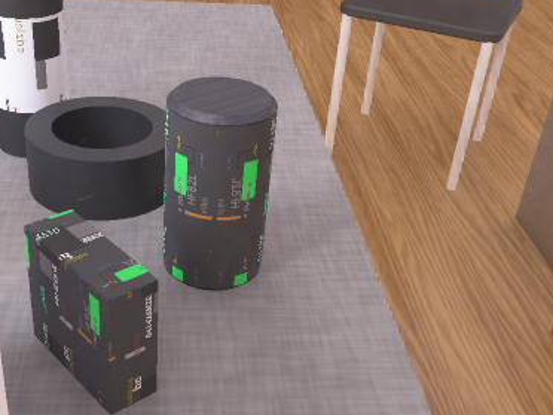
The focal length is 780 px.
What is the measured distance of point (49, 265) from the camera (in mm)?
395

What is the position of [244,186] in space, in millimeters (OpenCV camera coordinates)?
(-19, -12, 460)

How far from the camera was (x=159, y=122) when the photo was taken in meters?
0.596

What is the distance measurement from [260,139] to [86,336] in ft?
0.495

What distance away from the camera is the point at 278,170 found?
650 mm

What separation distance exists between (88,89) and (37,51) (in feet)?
0.566

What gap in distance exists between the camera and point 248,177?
459mm

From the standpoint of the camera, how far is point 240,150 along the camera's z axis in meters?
0.446

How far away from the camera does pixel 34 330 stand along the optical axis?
1.442 ft

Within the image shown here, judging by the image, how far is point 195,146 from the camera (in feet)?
1.458

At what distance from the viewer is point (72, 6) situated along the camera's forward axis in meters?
0.983

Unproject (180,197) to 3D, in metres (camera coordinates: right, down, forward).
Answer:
(-0.058, -0.006, 0.466)

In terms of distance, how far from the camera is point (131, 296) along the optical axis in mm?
367

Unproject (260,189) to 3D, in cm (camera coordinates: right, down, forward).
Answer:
(-1.0, -1.1, 47.3)
